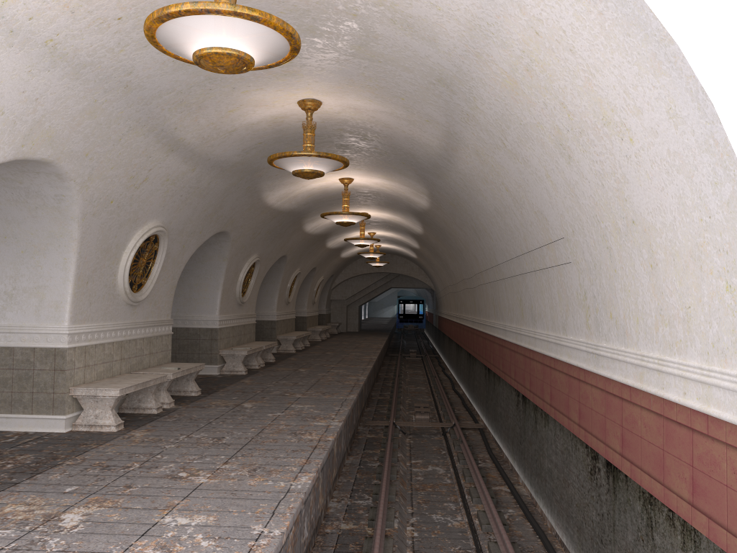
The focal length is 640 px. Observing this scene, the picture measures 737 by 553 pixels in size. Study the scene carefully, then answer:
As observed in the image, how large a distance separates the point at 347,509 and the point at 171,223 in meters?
4.84

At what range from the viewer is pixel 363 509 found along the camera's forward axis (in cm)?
795

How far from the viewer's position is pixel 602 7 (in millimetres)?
3201

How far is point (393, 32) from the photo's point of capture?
5.37m

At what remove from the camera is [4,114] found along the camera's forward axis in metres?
5.18

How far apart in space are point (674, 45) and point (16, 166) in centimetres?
592

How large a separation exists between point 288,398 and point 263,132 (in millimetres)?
4190

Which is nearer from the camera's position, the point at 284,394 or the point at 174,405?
the point at 174,405

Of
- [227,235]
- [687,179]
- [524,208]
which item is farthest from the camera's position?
[227,235]

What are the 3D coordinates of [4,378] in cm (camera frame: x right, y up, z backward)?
(-425, -119, -746)

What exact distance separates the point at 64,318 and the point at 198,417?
2.12 m

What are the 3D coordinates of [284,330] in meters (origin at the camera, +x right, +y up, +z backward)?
(-2.73, -1.77, -20.78)

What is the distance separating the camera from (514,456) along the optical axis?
10.2 metres

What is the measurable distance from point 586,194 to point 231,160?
19.4 ft

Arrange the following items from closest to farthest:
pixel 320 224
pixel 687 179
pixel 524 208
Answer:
pixel 687 179, pixel 524 208, pixel 320 224

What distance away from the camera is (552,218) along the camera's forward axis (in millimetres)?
6103

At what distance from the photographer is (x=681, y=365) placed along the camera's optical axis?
3785mm

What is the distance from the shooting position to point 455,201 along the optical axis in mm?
10513

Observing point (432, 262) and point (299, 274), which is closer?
point (299, 274)

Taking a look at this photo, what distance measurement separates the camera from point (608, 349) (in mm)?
5134

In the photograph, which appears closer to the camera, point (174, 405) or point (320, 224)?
point (174, 405)

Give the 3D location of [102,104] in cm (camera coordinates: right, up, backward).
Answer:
(-252, 163, -605)

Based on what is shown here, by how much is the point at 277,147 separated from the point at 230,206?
198 cm
